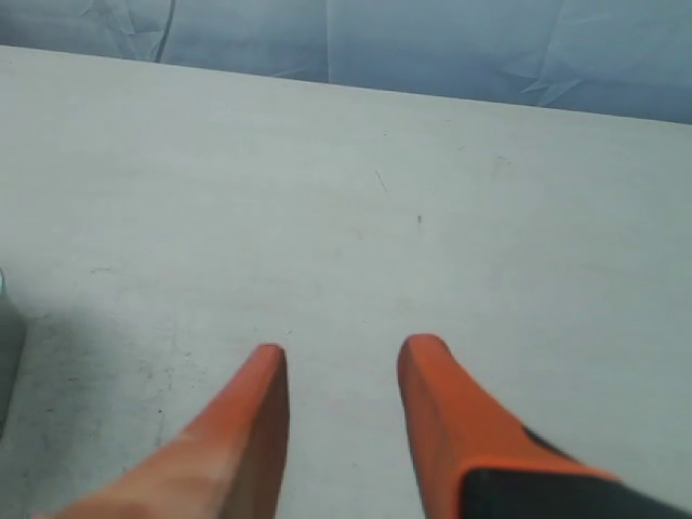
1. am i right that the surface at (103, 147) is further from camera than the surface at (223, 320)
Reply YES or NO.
YES.
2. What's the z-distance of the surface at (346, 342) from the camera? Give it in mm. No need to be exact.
Around 416 millimeters.
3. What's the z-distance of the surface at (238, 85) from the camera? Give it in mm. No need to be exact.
Around 609 millimeters.
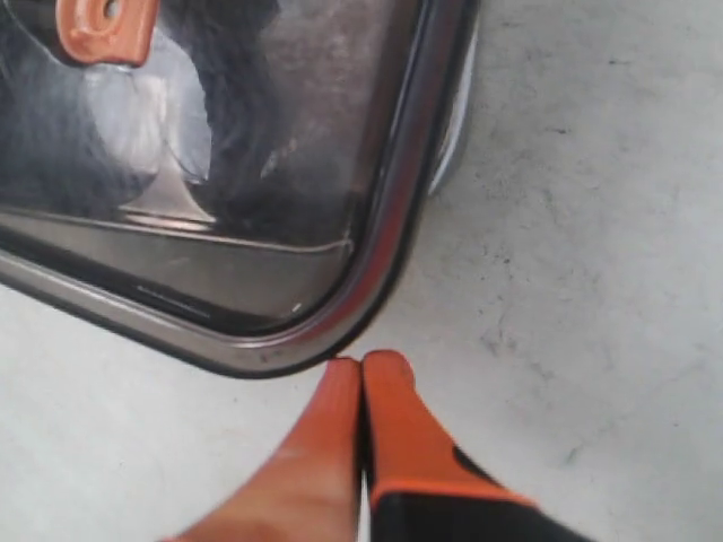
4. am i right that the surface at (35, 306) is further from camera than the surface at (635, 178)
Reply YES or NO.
YES.
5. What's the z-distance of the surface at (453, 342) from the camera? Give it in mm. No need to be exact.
Around 187 millimeters.
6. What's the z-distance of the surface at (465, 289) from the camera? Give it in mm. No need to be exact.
Around 185 millimeters.
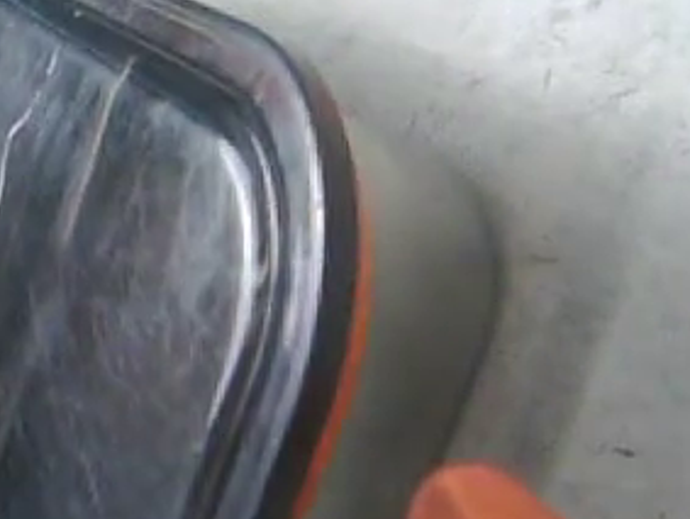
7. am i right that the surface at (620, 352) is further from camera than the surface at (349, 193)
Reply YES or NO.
YES.
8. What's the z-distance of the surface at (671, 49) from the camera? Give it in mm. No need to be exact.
Around 204 millimeters.
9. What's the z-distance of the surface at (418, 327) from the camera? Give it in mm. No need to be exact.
Around 207 millimeters.
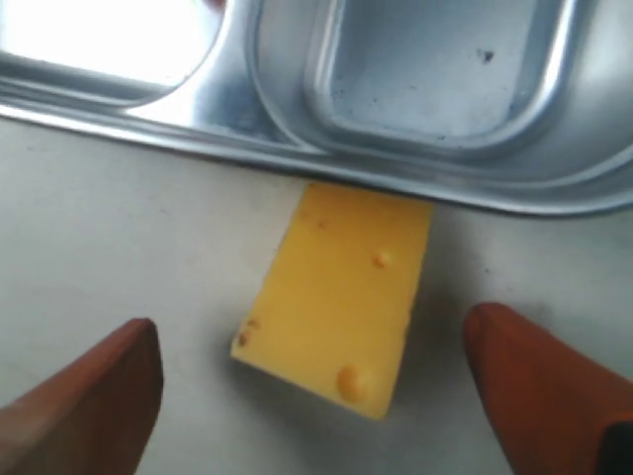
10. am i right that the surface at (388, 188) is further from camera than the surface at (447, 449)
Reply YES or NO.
NO.
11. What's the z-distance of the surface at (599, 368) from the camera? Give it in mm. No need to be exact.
Around 88 millimeters.
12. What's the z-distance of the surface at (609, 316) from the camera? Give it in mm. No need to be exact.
Around 138 millimeters.
